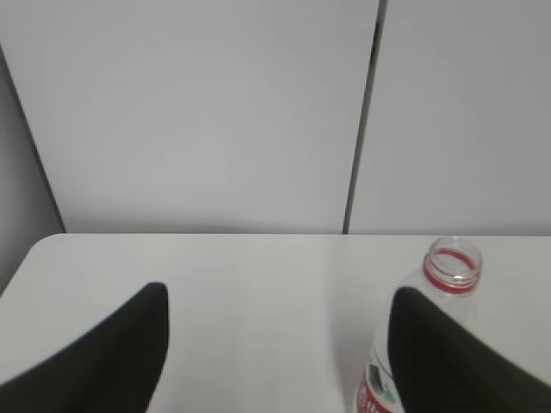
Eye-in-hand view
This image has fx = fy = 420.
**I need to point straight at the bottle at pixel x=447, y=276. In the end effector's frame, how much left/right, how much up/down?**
right: 9.1 cm and down: 5.2 cm

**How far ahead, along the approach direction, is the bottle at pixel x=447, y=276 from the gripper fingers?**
10.4 cm

